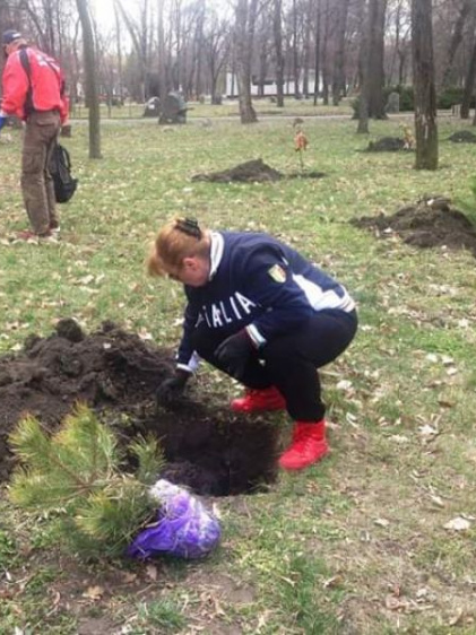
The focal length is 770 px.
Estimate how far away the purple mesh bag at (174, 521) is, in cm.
279.9
